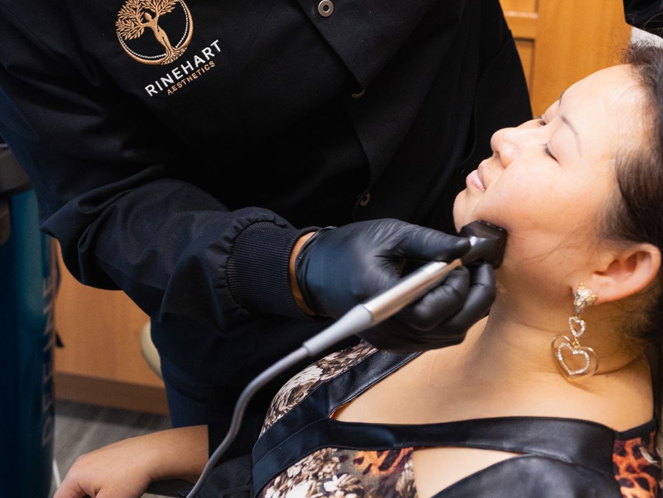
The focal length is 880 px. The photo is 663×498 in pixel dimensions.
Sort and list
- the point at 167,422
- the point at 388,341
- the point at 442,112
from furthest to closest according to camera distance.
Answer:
the point at 167,422 > the point at 442,112 > the point at 388,341

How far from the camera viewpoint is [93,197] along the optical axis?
104 cm

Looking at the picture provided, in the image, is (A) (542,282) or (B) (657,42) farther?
(B) (657,42)

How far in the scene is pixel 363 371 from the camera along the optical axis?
107 cm

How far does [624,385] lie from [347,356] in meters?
0.35

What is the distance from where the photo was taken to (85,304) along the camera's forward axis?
2.34 metres

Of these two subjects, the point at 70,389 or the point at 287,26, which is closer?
the point at 287,26

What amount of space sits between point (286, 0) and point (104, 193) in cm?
31

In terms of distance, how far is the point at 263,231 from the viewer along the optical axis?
36.0 inches

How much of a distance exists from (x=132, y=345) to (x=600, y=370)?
64.6 inches

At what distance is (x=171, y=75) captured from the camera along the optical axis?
1029 mm

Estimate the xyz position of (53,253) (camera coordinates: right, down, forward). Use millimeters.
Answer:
(-524, 9, 1661)

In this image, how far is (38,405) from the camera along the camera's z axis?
5.39ft

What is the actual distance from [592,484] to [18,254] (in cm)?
106

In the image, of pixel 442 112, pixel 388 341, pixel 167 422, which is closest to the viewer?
pixel 388 341

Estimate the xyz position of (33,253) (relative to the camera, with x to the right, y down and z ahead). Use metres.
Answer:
(-0.53, 0.01, 1.55)

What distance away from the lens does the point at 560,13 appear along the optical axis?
1.88 metres

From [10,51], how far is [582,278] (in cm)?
68

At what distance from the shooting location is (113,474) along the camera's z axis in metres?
1.14

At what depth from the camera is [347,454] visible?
37.5 inches

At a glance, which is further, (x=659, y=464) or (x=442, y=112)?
(x=442, y=112)

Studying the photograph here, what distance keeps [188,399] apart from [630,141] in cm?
72

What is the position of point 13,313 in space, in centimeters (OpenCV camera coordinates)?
(-55, 11, 153)
